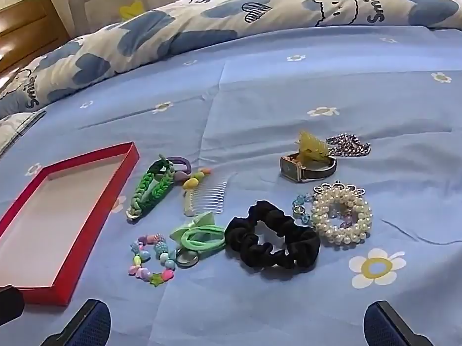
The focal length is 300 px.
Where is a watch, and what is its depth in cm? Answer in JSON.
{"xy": [291, 168], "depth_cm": 33.9}
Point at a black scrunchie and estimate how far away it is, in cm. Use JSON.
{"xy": [302, 241], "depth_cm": 24.4}
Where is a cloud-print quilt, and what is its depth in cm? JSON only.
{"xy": [209, 19], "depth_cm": 83.9}
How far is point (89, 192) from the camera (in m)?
0.421
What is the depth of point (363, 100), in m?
0.449
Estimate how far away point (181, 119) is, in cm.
53.2
